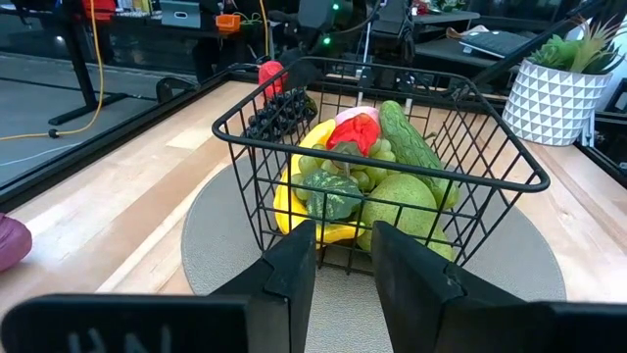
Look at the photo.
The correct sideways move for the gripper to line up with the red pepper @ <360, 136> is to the right.
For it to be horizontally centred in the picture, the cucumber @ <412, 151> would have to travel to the left.
